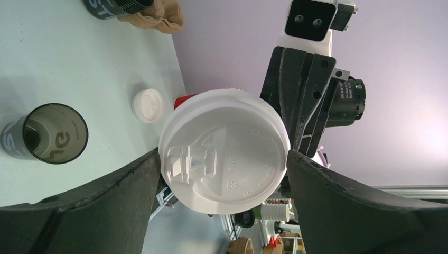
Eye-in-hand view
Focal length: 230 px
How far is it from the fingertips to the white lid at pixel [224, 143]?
1.2 cm
